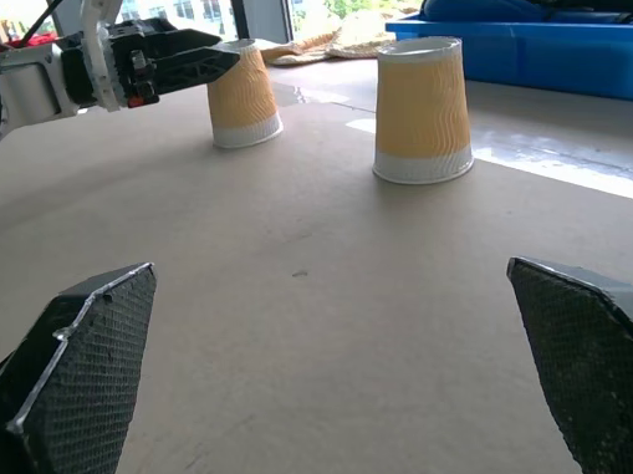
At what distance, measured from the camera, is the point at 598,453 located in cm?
7.6

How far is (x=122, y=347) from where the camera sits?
3.25 inches

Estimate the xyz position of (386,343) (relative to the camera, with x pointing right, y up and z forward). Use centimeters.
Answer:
(2.9, -4.5, 21.1)

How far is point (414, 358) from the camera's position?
20.2 cm

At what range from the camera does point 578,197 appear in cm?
28.9

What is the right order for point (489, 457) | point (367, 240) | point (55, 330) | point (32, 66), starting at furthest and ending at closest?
point (32, 66), point (367, 240), point (489, 457), point (55, 330)

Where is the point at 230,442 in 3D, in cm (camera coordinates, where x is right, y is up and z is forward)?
(-3.1, -7.5, 17.9)

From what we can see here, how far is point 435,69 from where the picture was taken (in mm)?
315

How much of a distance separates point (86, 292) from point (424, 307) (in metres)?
0.175

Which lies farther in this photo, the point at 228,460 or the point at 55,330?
the point at 228,460

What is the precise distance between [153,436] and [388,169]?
23.4cm

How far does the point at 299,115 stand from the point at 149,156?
15.8 centimetres

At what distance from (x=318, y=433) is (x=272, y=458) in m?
0.018

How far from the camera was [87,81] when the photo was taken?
386 mm

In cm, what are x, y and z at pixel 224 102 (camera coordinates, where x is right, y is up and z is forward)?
(-8.3, 12.1, 43.3)

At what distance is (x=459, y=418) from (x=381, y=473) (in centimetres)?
3.4

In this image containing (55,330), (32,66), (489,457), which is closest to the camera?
(55,330)

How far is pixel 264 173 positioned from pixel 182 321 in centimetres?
17.6

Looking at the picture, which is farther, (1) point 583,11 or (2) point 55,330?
(1) point 583,11

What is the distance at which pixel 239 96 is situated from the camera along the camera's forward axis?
1.412 ft

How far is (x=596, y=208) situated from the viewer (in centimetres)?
27.6

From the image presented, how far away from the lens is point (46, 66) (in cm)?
37.0

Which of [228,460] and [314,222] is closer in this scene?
[228,460]
